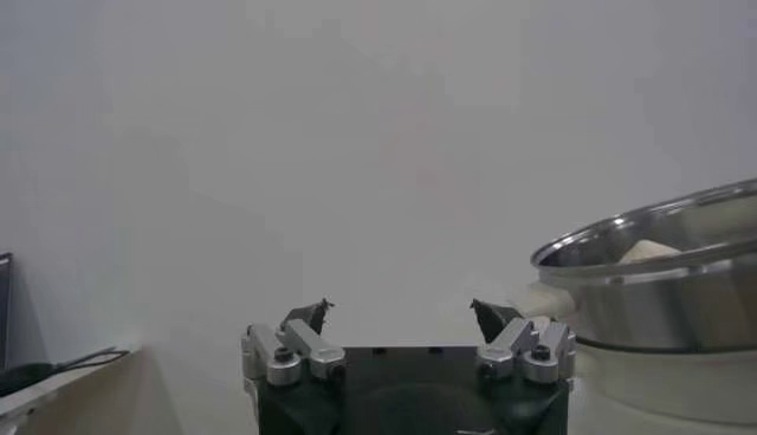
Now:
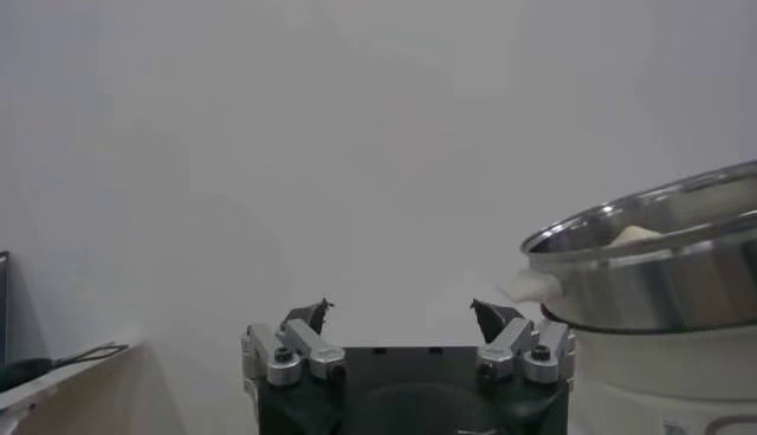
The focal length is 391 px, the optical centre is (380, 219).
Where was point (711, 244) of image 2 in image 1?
[730, 263]
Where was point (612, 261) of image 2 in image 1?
[626, 278]
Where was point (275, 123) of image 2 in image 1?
[280, 129]
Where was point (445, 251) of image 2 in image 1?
[450, 259]
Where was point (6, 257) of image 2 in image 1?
[8, 258]
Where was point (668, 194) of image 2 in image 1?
[681, 207]
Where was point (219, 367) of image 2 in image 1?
[220, 373]
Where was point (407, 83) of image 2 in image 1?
[414, 90]
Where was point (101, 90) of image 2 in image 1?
[107, 93]
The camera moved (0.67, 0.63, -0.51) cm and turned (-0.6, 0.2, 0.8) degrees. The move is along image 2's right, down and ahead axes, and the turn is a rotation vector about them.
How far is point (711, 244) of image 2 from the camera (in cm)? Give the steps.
Match in image 1: (730, 263)
Lens distortion: small
With the camera's turn undone = (730, 263) rotated by (0.6, -0.2, -0.8) degrees = (728, 254)
Shift in x = 728 - 711 = 17 px
Pixels from centre = 728 - 380 = 348 px
Depth = (focal length * move right - pixels from centre * move ahead) / shift = (391 * 0.67 - 348 * (-0.51)) / 17 = (261.97 - (-177.48)) / 17 = 439.45 / 17 = 25.8 cm
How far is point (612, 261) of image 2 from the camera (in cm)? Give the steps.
Match in image 1: (626, 278)
Lens distortion: small
With the camera's turn undone = (626, 278) rotated by (0.6, -0.2, -0.8) degrees = (625, 270)
Shift in x = 625 - 612 = 13 px
Pixels from centre = 625 - 380 = 245 px
Depth = (focal length * move right - pixels from centre * move ahead) / shift = (391 * 0.67 - 245 * (-0.51)) / 13 = (261.97 - (-124.95)) / 13 = 386.92 / 13 = 29.8 cm
